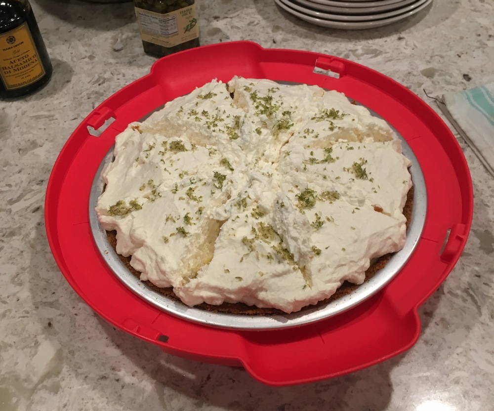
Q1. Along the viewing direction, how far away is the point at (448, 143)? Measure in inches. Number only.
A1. 19.3

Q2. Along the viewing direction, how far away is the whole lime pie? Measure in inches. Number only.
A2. 17.2

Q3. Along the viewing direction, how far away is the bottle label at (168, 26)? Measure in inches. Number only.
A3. 22.6

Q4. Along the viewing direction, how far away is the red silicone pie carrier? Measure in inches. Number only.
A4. 16.5

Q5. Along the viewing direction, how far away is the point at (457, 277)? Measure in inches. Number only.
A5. 18.4

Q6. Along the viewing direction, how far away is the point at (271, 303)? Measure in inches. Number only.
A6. 15.9

